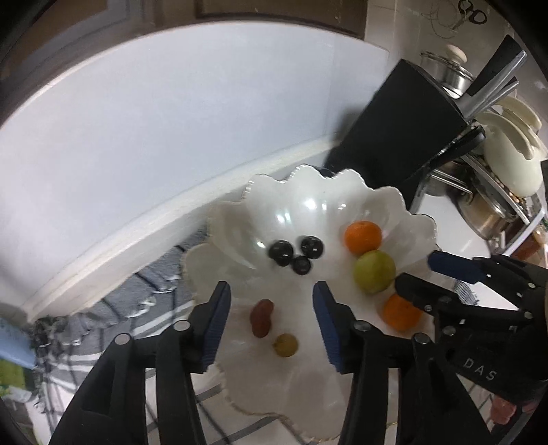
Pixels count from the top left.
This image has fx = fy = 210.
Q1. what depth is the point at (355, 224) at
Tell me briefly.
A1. Roughly 23.6 centimetres from the viewpoint.

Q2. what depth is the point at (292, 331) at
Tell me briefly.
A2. Roughly 19.3 centimetres from the viewpoint.

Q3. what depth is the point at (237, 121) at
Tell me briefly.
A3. Roughly 21.8 centimetres from the viewpoint.

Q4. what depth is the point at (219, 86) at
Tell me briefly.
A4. Roughly 17.2 centimetres from the viewpoint.

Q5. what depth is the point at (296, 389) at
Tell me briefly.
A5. Roughly 14.5 centimetres from the viewpoint.

